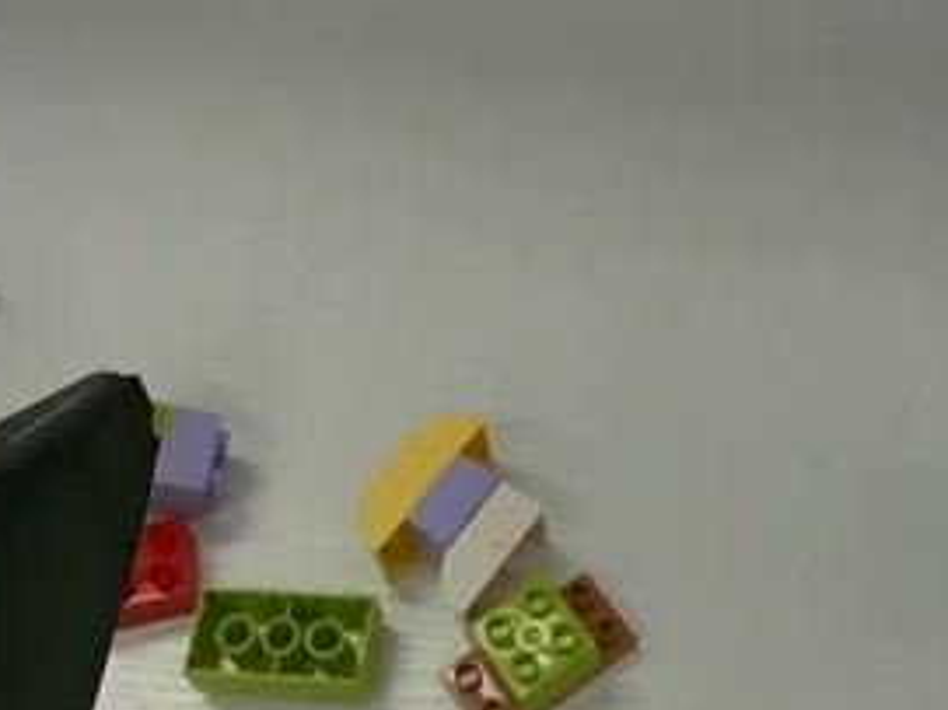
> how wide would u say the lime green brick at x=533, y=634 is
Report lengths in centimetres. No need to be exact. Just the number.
3
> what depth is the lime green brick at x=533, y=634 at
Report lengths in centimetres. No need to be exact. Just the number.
46
